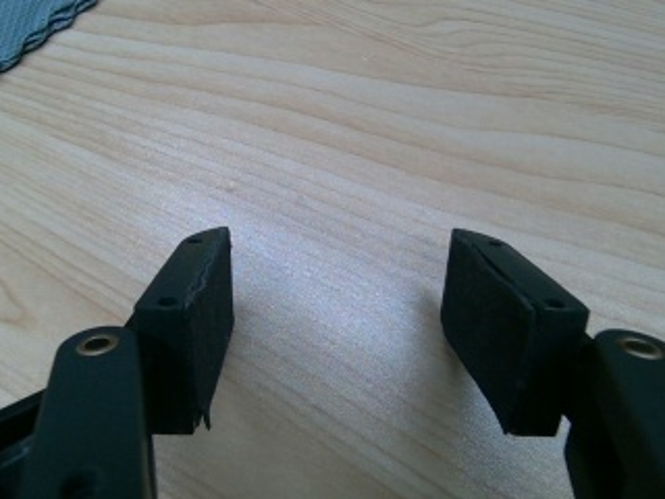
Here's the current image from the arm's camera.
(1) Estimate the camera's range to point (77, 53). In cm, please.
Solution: around 15.0 cm
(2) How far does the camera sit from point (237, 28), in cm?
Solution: around 16.1 cm
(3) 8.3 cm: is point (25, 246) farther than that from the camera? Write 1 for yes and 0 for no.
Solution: 1
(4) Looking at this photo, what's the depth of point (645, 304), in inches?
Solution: around 4.5 in
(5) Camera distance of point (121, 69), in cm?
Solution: around 14.7 cm
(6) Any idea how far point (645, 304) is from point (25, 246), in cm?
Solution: around 15.7 cm
